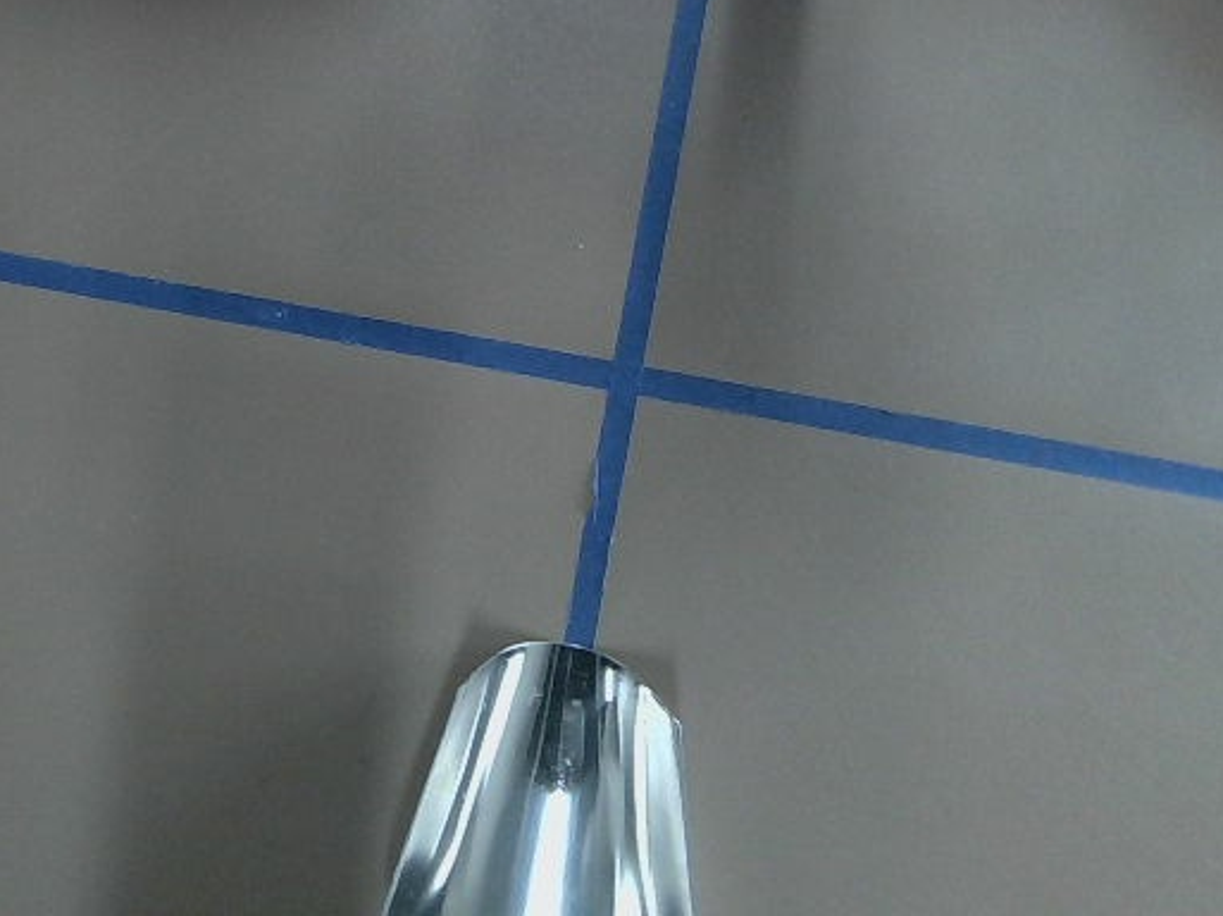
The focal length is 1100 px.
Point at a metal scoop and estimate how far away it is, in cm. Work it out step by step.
Position in the image: (549, 814)
Opposite edges: (427, 780), (680, 780)
Span in the image = 680 - 427 = 253 px
Physical span ≈ 7.9 cm
Depth = focal length · physical span / span in the image = 1100 · 7.9 / 253 = 34.3 cm
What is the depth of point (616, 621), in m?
0.365
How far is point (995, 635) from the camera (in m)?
0.363
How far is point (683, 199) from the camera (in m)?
0.376
